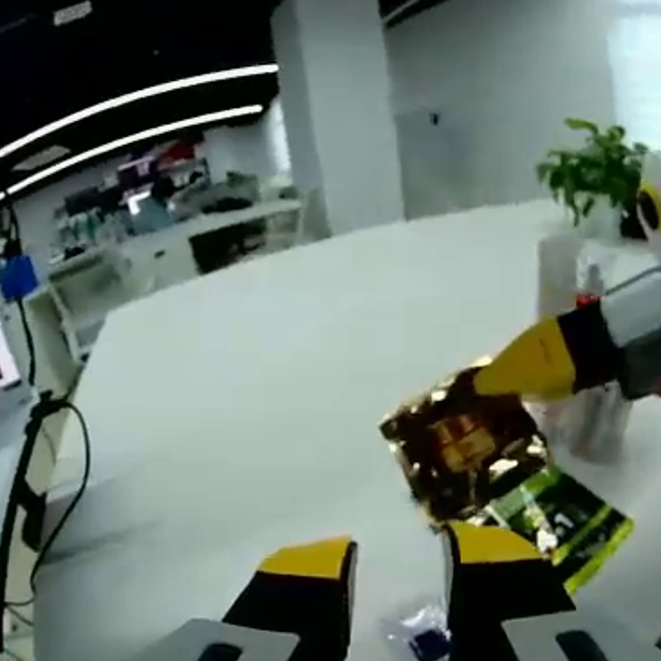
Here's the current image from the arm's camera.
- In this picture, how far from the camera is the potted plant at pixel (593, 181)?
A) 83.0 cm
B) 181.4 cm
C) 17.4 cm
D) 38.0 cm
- A)
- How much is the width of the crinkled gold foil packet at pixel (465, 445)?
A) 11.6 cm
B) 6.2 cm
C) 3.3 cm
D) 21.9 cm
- B)
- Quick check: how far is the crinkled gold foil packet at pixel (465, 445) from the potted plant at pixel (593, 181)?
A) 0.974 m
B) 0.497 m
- A)
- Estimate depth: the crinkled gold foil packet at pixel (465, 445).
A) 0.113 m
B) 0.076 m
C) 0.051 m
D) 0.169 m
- D)
